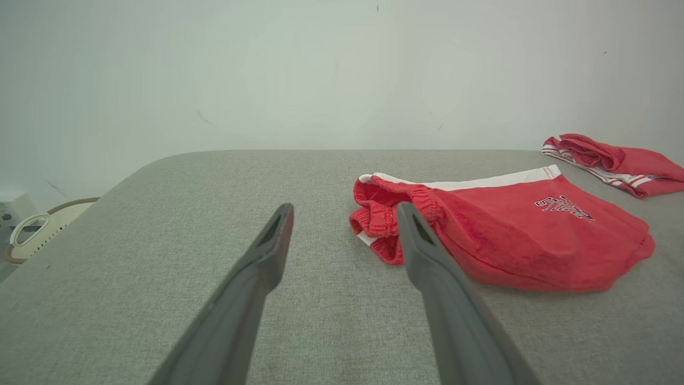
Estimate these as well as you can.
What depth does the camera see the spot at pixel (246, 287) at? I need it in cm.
About 7.0 cm
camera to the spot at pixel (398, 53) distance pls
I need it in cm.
About 53.7 cm
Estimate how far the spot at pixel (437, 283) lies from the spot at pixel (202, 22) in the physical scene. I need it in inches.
About 24.2 in
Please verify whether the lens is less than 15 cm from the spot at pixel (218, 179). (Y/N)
N
